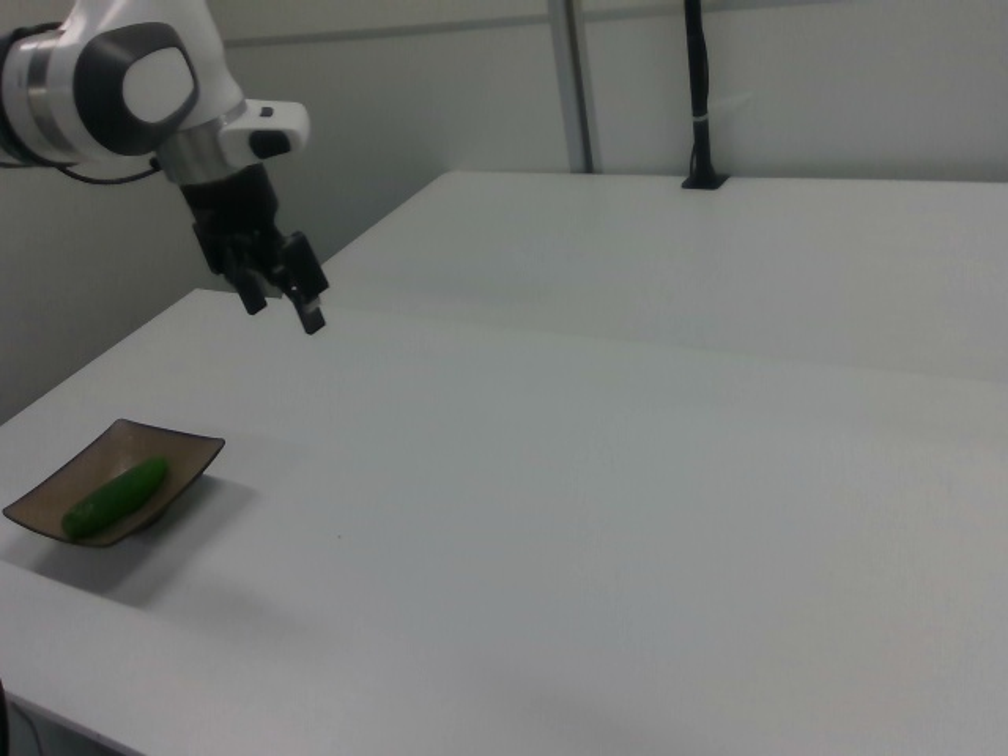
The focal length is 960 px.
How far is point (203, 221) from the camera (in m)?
0.843
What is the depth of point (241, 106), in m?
0.807
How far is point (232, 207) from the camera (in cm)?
83.0
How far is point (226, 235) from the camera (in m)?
0.844
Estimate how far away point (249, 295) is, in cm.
95.6
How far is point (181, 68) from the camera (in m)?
0.726
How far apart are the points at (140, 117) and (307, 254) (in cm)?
20.0
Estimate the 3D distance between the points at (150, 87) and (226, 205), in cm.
14.4
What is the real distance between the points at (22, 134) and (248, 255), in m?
0.215
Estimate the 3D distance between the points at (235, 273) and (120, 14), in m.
0.279
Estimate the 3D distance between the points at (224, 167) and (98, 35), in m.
0.149
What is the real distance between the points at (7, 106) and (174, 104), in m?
0.117
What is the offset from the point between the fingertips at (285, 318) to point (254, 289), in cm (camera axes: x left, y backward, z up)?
3.5, -1.6, 3.1
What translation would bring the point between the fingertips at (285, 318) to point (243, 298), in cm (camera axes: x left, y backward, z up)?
4.4, -0.9, 2.1
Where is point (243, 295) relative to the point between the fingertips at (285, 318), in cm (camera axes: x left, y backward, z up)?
4.4, -0.8, 2.4
